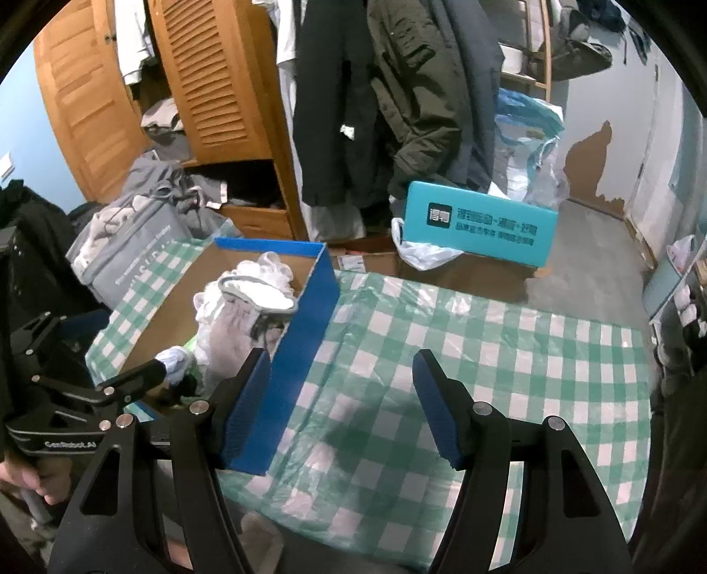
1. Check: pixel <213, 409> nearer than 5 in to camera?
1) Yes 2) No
1) Yes
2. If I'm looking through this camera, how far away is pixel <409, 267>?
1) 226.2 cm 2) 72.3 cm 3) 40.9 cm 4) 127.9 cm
2) 72.3 cm
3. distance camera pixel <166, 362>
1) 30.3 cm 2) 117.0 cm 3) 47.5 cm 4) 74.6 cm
1) 30.3 cm
